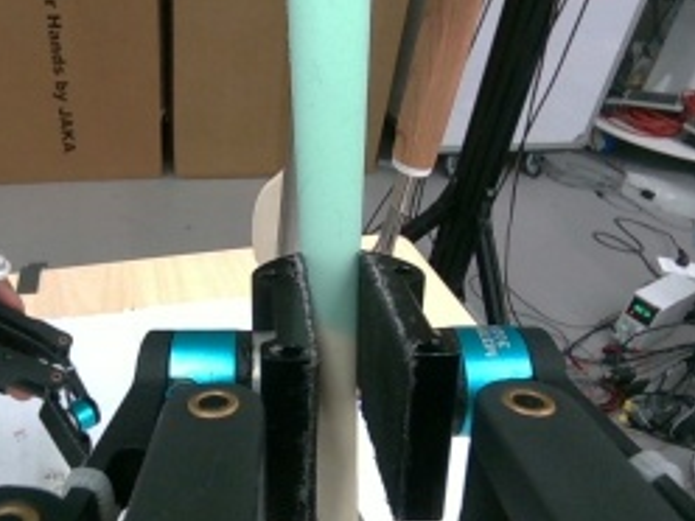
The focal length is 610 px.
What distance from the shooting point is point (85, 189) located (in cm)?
191.9

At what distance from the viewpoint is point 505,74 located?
1.381 m

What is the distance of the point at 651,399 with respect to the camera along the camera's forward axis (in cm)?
156.4

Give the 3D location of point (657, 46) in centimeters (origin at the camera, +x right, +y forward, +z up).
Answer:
(146.1, 315.8, 102.1)

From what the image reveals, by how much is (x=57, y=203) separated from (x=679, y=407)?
5.948 feet

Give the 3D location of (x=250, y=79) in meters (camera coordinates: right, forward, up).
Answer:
(-0.310, 1.921, 0.570)

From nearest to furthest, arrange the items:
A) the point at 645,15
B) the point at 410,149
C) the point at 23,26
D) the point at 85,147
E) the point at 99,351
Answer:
the point at 410,149, the point at 99,351, the point at 23,26, the point at 85,147, the point at 645,15

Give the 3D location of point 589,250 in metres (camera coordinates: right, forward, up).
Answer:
(0.823, 2.222, 0.030)

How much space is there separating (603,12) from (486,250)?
1408 mm

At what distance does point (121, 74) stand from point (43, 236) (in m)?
0.547

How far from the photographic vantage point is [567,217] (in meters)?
2.405

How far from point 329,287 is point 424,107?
172mm

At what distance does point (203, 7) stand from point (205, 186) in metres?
0.574

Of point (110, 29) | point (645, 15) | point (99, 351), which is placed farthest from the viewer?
point (645, 15)

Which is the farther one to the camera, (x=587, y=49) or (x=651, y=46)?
(x=651, y=46)

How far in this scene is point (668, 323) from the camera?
68.87 inches

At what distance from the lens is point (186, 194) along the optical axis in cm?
198.4

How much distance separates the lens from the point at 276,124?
2.045 metres

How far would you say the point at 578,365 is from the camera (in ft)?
5.480

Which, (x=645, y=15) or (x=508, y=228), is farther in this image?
(x=645, y=15)

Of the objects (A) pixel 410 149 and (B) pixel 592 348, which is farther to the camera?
(B) pixel 592 348

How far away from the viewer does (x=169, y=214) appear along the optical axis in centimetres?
187.6

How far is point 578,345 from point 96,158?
1.565 metres
